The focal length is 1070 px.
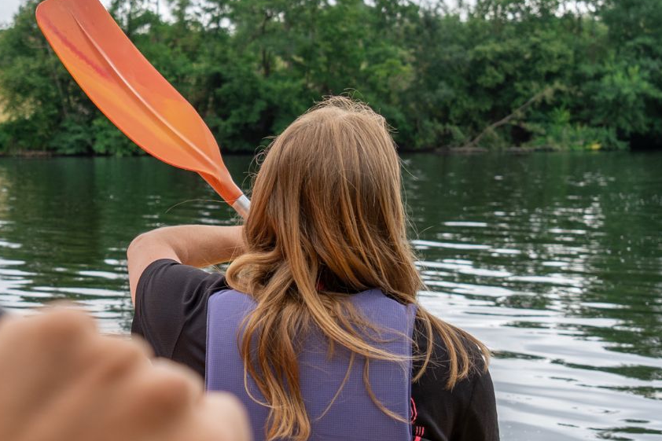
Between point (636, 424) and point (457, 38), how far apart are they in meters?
33.1

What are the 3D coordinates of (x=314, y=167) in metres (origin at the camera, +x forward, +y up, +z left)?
(2.20, 0.11, 0.04)

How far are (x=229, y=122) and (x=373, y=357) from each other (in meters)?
34.0

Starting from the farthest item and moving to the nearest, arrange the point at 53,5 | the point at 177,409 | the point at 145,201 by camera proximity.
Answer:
the point at 145,201
the point at 53,5
the point at 177,409

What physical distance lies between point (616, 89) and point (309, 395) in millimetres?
36276

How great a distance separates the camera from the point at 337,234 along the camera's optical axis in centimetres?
216

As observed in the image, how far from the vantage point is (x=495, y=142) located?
35.8m

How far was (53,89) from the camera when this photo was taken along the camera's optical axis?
35.1m

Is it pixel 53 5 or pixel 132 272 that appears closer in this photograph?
pixel 132 272

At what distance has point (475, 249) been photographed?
12.0 m

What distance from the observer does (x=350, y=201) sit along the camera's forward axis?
85.6 inches

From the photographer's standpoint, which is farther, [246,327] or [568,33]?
[568,33]

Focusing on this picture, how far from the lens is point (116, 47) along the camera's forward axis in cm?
370

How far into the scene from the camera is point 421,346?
2.16 metres

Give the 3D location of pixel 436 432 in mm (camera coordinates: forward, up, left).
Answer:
(2211, -432, -210)

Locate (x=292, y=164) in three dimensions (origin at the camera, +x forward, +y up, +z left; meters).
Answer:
(2.22, 0.11, 0.08)

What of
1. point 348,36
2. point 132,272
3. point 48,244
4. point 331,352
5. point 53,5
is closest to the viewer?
point 331,352

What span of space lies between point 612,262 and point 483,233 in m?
2.56

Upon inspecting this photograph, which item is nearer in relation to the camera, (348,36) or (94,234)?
(94,234)

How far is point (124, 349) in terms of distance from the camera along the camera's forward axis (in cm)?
49

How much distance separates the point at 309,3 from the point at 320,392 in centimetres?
3612

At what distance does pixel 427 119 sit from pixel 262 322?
1371 inches

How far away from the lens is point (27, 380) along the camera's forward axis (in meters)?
0.47
